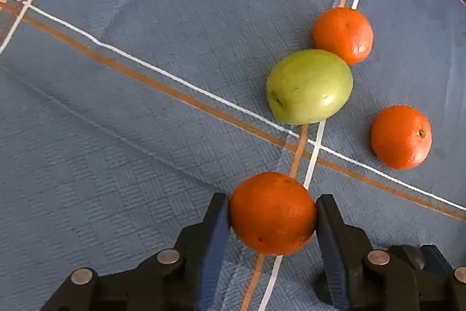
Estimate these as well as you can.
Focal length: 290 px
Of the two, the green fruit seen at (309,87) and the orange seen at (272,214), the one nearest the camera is the orange.
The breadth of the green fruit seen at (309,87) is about two inches.
